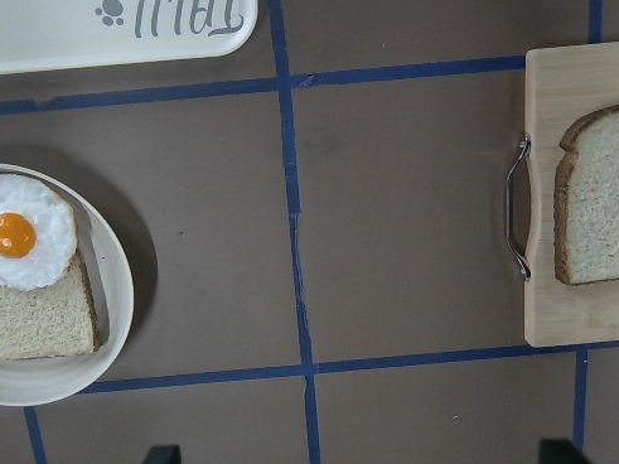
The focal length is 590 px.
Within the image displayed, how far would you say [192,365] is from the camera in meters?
0.499

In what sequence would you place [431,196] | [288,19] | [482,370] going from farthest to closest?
[482,370] → [431,196] → [288,19]

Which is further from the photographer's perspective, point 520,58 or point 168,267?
point 168,267

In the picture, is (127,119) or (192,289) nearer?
(127,119)

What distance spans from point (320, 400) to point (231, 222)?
0.175m

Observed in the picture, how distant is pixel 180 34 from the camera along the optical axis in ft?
1.425

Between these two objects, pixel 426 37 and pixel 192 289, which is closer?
pixel 426 37

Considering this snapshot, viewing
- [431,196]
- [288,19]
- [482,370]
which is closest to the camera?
[288,19]

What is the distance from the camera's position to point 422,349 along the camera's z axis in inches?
19.63

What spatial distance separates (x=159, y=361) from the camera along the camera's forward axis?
498 mm

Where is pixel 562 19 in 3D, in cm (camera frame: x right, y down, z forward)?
(18.8, -15.8, 43.8)

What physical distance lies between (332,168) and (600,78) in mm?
209

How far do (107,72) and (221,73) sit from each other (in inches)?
3.33

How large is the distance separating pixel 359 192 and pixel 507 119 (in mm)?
126

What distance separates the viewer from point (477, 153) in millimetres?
460

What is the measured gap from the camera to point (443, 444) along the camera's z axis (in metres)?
0.520

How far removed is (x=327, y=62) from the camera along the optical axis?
1.453ft

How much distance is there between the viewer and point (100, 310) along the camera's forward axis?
18.87 inches

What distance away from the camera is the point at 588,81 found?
0.434 m

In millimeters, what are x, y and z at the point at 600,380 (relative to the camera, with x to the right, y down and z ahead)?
(254, 129, 508)

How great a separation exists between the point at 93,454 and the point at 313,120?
0.350 meters

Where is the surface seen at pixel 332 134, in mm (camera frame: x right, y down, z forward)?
(18, -76, 455)

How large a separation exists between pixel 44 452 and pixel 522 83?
0.508 m
